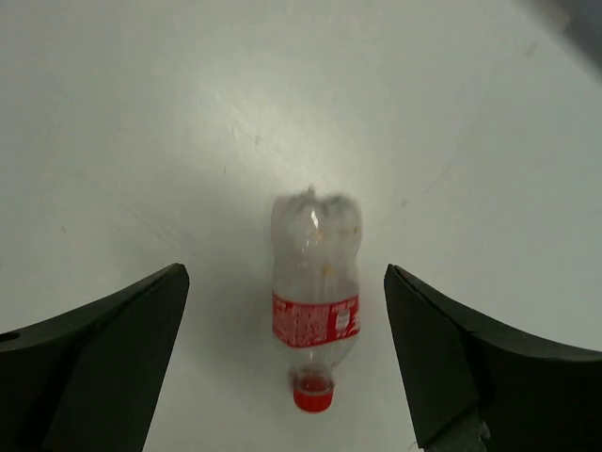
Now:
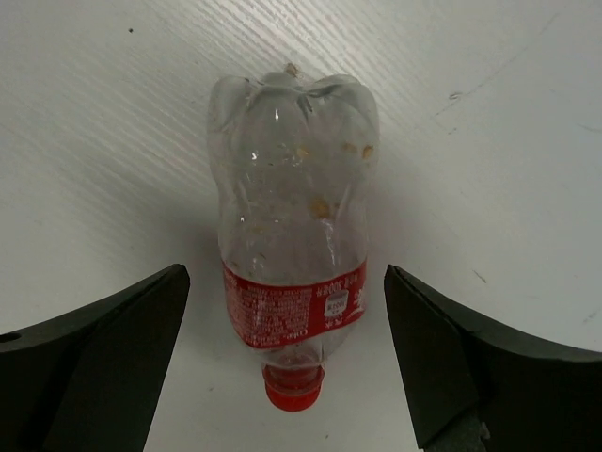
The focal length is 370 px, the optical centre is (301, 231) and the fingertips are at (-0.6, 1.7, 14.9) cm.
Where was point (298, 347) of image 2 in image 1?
[319, 354]
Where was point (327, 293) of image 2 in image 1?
[338, 311]
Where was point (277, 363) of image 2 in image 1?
[304, 368]
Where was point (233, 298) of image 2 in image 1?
[282, 317]
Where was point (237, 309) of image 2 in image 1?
[284, 323]
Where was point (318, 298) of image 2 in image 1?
[332, 313]
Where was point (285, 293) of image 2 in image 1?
[314, 308]
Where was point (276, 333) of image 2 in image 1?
[308, 336]
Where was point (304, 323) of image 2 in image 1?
[324, 331]
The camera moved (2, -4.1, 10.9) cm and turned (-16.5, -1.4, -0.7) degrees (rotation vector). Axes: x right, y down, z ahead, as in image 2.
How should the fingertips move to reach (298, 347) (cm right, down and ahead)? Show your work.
In image 1: (319, 354)
Lens distortion: small
With the camera's turn undone = (319, 354) rotated by (16.5, 1.4, 0.7) degrees = (326, 244)
Parallax in y = 244 - 347 = -103 px
Pixels from centre = 244 - 231 = 13 px
Depth = (focal length × move down - pixels from centre × move ahead) / parallax = (370 × (-4.1) - 13 × 10.9) / (-103) = (-1517 - 141.7) / (-103) = -1658.7 / (-103) = 16.1 cm
Right of the camera = (x - centre x) × depth / focal length = (298 - 301) × 16.1 / 370 = -0.1 cm
Down from the camera = (y - centre y) × depth / focal length = (347 - 231) × 16.1 / 370 = 5.0 cm
From the fingertips = (right, down, depth) - fingertips = (-0.1, 5.0, 16.1) - (-0.6, 1.7, 14.9) = (0.5, 3.3, 1.2) cm
Would the fingertips close on that exact spot? no
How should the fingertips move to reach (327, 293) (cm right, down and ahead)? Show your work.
In image 1: (338, 311)
Lens distortion: small
With the camera's turn undone = (338, 311) rotated by (16.5, 1.4, 0.7) degrees = (346, 204)
Parallax in y = 204 - 293 = -89 px
Pixels from centre = 204 - 231 = -27 px
Depth = (focal length × move down - pixels from centre × move ahead) / parallax = (370 × (-4.1) - (-27) × 10.9) / (-89) = (-1517 - (-294.3)) / (-89) = -1222.7 / (-89) = 13.7 cm
Right of the camera = (x - centre x) × depth / focal length = (327 - 301) × 13.7 / 370 = 1.0 cm
Down from the camera = (y - centre y) × depth / focal length = (293 - 231) × 13.7 / 370 = 2.3 cm
From the fingertips = (right, down, depth) - fingertips = (1.0, 2.3, 13.7) - (-0.6, 1.7, 14.9) = (1.6, 0.6, -1.2) cm
Would the fingertips close on that exact spot? yes
